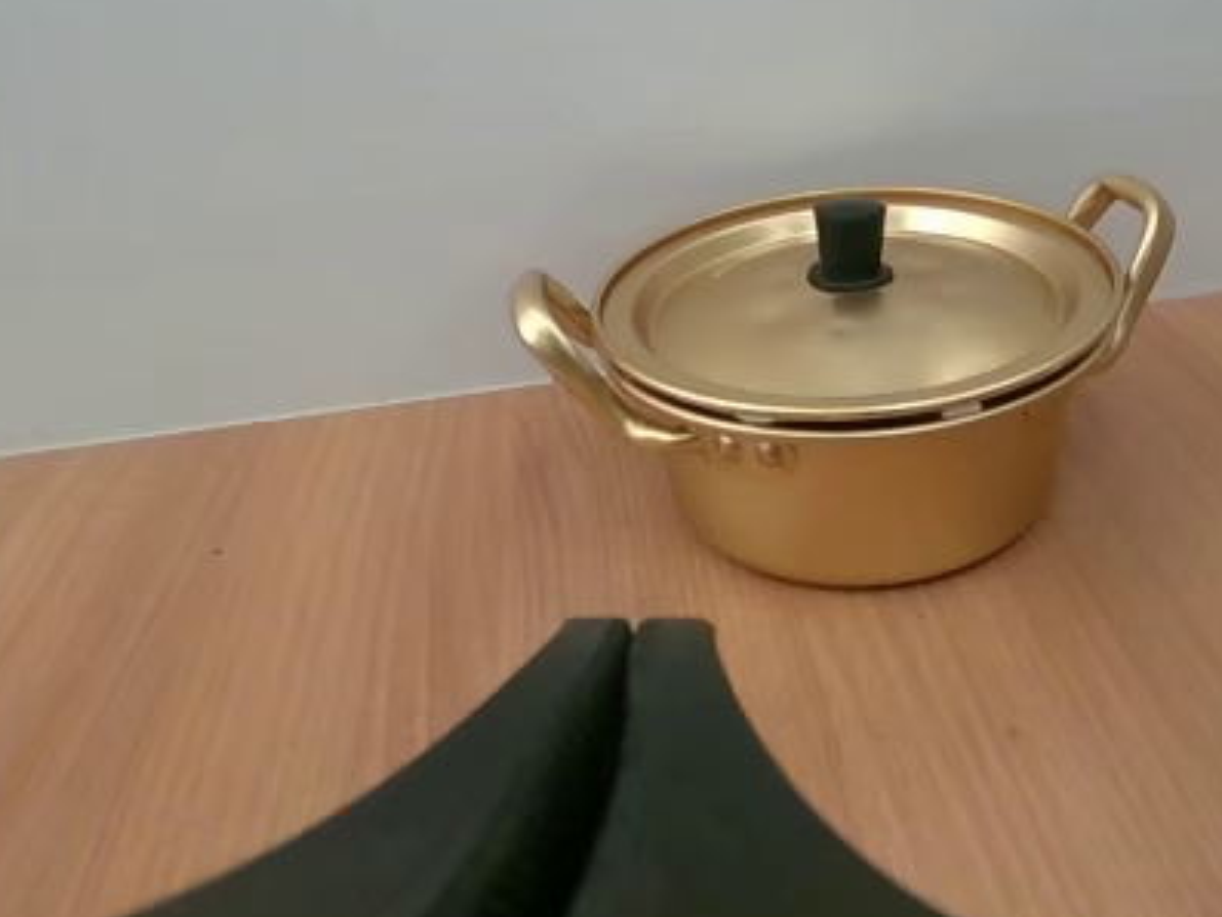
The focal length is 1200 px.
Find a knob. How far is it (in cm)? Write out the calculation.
Pixel: (851, 226)
Edges: (851, 198), (851, 290)
Apparent size = 290 - 198 = 92 px
Physical size: about 2.9 cm
Depth = focal length * physical size / apparent size = 1200 * 2.9 / 92 = 37.8 cm
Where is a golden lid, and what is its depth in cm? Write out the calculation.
Pixel: (884, 303)
Edges: (598, 306), (1118, 306)
Apparent size = 1118 - 598 = 520 px
Physical size: about 16.5 cm
Depth = focal length * physical size / apparent size = 1200 * 16.5 / 520 = 38.1 cm
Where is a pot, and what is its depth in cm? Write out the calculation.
Pixel: (851, 370)
Edges: (837, 196), (861, 586)
Apparent size = sqrt((861 - 837)^2 + (586 - 196)^2) = 391 px
Physical size: about 12.2 cm
Depth = focal length * physical size / apparent size = 1200 * 12.2 / 391 = 37.4 cm
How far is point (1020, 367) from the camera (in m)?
0.335
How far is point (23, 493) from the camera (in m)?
0.464
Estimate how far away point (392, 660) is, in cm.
35.8
